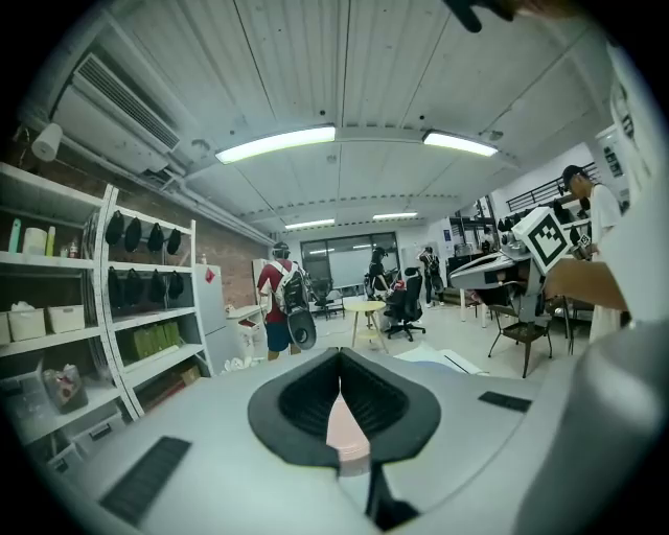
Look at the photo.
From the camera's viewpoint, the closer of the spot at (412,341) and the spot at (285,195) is the spot at (412,341).
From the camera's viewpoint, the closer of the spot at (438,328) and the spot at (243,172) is the spot at (243,172).
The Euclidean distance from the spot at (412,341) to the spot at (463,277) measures 2.54 m.
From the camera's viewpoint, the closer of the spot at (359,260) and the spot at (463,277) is the spot at (463,277).
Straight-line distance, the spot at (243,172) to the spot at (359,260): 3.89 m.
